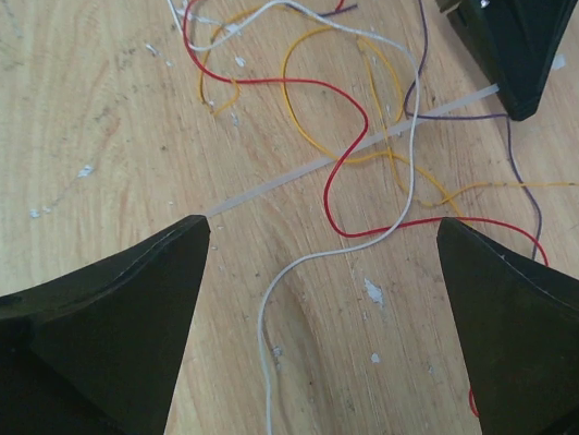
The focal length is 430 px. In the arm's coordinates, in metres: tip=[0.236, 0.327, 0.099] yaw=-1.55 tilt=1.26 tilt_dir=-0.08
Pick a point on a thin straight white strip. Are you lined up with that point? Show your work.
Thin straight white strip: at (489, 91)
Spot straight below the gripper: (274, 267)
Offset right in the image ≈ 0.118 m
Offset up in the image ≈ 0.106 m
Image right, in the arm's axes = (cos(yaw), sin(yaw)) = (cos(-1.55), sin(-1.55)) = (0.021, -1.000)
Image up, in the arm's axes = (-sin(yaw), cos(yaw)) = (1.000, 0.021)
Move = offset right · image right + offset up · image up = 0.118 · (0.021, -1.000) + 0.106 · (1.000, 0.021) = (0.108, -0.116) m
New position = tip + move = (0.236, 0.327) + (0.108, -0.116) = (0.344, 0.211) m
Length of the move = √(0.108² + (-0.116)²) = 0.158 m
Lined up (within 0.02 m)? 0.158 ≥ 0.02, so no
